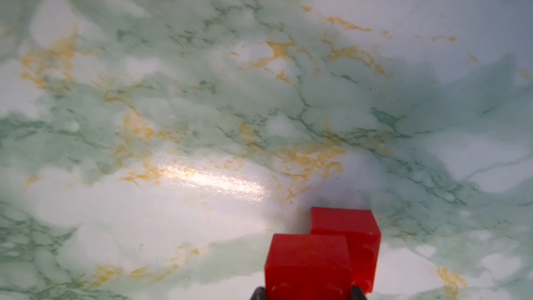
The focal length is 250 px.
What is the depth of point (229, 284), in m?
0.141
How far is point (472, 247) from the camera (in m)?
0.132
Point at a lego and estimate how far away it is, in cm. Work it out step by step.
Position in the image: (306, 267)
Edge pixels: (266, 288), (350, 290)
Span in the image = √((350 - 266)² + (290 - 288)²) = 84 px
Actual span ≈ 2.9 cm
Distance = focal length × actual span / span in the image = 250 × 2.9 / 84 = 8.6 cm
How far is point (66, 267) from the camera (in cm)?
13.9
